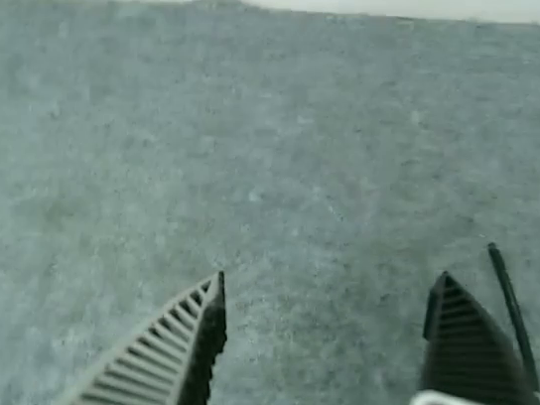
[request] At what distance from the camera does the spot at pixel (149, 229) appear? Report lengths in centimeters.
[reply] 23.2
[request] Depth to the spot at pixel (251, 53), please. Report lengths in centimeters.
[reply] 30.2
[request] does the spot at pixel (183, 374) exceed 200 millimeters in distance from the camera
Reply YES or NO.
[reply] NO
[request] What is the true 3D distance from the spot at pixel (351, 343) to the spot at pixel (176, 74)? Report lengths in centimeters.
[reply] 19.6
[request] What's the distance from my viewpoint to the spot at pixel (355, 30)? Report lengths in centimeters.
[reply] 31.7
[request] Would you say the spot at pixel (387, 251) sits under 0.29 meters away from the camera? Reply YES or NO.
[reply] YES
